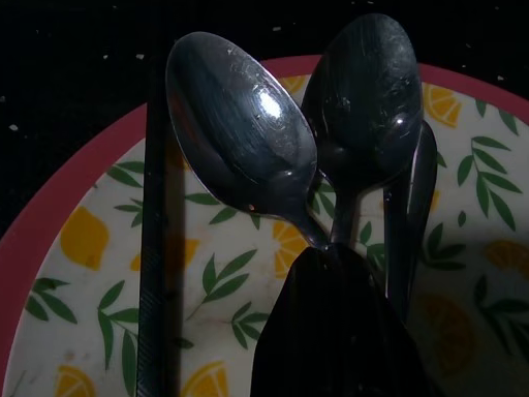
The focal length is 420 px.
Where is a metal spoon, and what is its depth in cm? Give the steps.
Pixel: (244, 134)
Edge pixels: (199, 179), (298, 110)
Apparent span = √((298 − 199)² + (179 − 110)²) = 121 px
Actual span ≈ 3.5 cm
Depth = focal length × actual span ÷ apparent span = 420 × 3.5 ÷ 121 = 12.1 cm
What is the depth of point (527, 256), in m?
0.133
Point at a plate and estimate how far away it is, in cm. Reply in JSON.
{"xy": [512, 321], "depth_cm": 12.4}
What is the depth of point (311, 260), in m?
0.098
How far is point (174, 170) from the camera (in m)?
0.139
